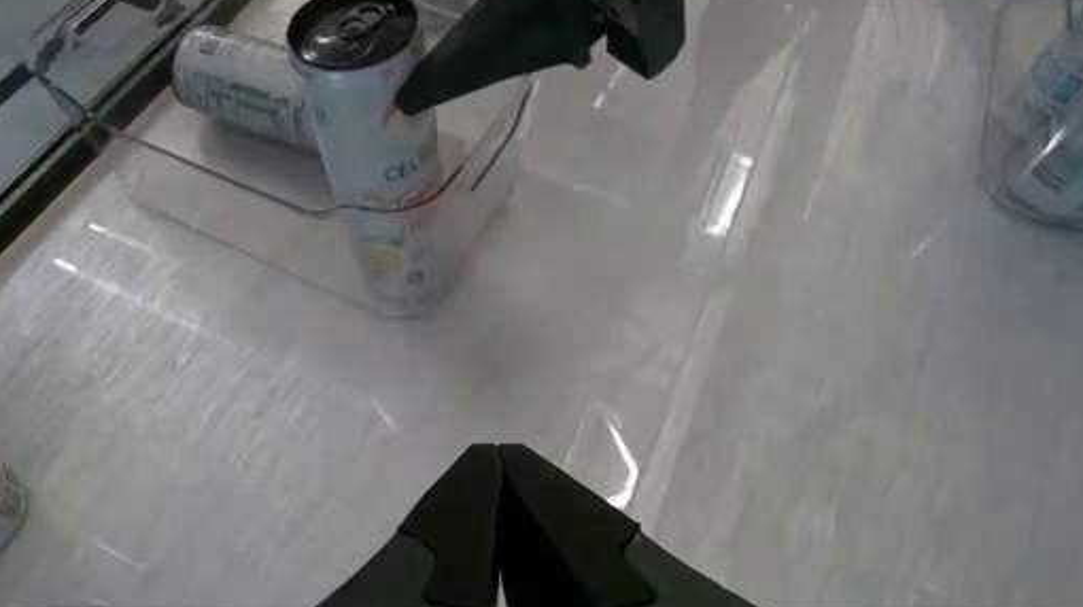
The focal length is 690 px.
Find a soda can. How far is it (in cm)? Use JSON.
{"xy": [355, 41], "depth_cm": 26.0}
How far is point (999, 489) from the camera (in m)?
0.333
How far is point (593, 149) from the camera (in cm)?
45.1
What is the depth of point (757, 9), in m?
0.514
